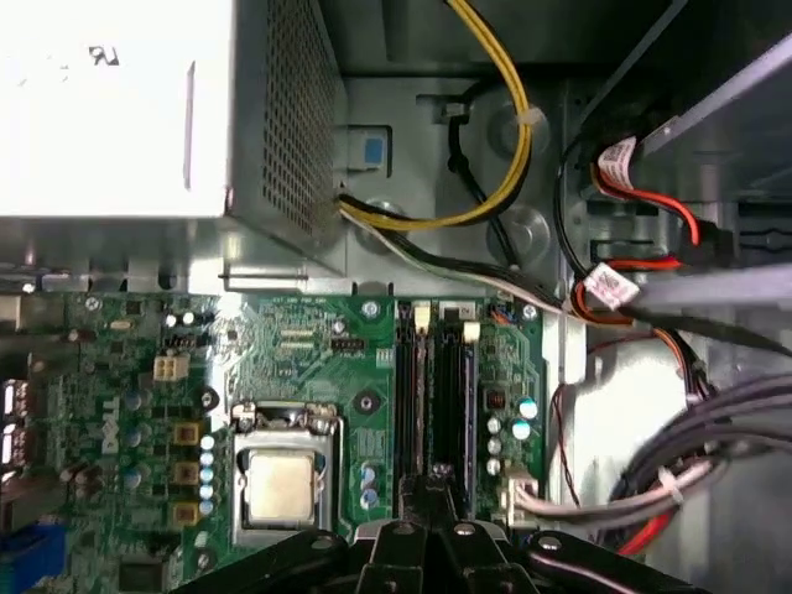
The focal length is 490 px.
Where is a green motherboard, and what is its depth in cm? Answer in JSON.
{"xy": [196, 402], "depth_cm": 23.0}
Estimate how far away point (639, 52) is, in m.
0.17
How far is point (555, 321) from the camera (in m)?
0.23
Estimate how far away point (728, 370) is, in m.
0.18
